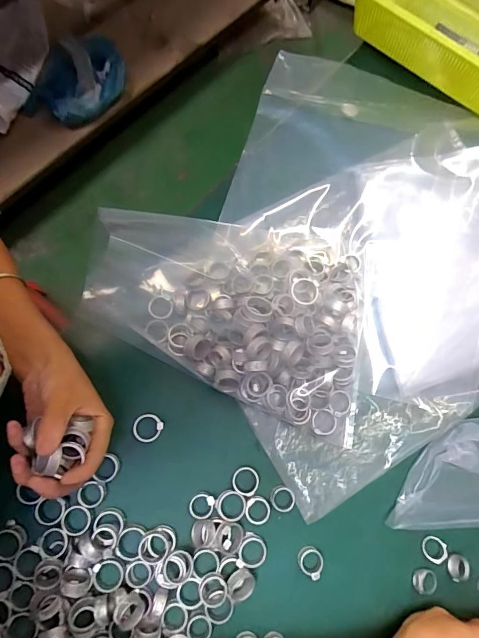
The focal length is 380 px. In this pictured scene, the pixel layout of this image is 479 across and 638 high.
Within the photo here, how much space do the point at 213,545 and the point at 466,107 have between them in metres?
0.57

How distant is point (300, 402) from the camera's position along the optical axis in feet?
1.25

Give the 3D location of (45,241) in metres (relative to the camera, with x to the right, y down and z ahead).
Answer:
(-0.610, -0.245, 1.210)

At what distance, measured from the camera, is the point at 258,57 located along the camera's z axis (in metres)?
1.30

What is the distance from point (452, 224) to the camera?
0.43m

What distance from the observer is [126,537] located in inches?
14.14

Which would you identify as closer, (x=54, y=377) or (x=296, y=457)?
(x=54, y=377)

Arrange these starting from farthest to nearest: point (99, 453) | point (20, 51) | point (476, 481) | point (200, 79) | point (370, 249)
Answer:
1. point (200, 79)
2. point (20, 51)
3. point (370, 249)
4. point (476, 481)
5. point (99, 453)

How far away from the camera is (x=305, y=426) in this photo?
0.39m

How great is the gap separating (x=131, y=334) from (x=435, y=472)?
33.7 cm

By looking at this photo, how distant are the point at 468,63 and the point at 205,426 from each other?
48.4 centimetres

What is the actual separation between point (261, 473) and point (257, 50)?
4.659 ft

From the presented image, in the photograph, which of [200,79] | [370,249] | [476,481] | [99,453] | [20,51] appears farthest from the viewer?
[200,79]

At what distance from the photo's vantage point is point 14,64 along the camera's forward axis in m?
0.99

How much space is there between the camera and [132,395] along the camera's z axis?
0.38m

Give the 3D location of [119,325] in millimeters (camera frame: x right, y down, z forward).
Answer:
(-122, 7, 391)

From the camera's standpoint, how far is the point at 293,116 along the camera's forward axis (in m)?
0.47

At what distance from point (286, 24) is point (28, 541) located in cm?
169.0

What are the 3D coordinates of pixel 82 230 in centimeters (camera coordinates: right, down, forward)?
(-49.8, -27.9, 121.7)

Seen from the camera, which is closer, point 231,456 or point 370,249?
point 231,456

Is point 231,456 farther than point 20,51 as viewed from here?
No

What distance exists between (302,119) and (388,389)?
33.1 cm

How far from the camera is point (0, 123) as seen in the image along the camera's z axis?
954 millimetres
